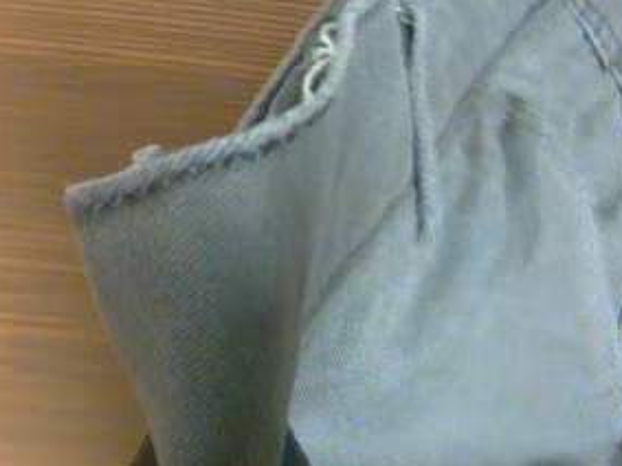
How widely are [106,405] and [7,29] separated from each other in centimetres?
12.8

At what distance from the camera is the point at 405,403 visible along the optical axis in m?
0.226

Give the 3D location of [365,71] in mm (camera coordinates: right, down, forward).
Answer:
(18, -54, 238)

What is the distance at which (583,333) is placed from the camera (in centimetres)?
24.9

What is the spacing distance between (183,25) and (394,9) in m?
0.072

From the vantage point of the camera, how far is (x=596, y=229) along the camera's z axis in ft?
0.836

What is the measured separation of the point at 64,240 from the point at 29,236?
0.037 feet

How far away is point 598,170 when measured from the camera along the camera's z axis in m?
0.258

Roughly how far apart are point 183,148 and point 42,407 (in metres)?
0.095

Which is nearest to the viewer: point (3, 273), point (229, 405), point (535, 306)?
point (229, 405)

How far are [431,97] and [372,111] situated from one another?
2.2cm

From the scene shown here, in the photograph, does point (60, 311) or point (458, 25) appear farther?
point (458, 25)

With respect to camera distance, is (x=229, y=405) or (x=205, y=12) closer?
(x=229, y=405)

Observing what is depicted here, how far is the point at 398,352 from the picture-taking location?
0.227 metres

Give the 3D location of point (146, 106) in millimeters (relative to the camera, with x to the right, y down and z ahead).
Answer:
(-56, -43, 234)

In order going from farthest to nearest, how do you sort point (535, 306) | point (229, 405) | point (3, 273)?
point (535, 306)
point (3, 273)
point (229, 405)

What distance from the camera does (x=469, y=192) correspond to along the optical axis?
24.3cm

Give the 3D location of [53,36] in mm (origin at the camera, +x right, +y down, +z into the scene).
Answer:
(-87, -66, 228)

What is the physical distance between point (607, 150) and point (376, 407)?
12.1 cm

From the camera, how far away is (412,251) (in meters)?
0.233

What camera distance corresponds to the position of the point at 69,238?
0.226m

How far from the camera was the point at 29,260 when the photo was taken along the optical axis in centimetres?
22.3

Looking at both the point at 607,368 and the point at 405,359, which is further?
the point at 607,368
